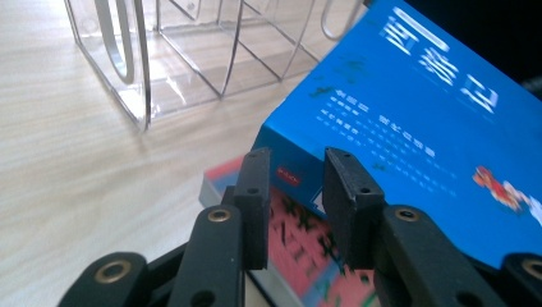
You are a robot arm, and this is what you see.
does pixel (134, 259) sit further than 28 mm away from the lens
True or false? true
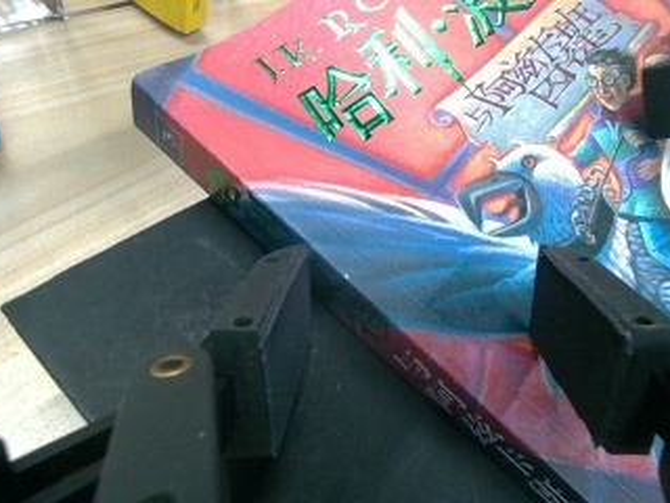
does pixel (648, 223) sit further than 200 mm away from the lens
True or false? false
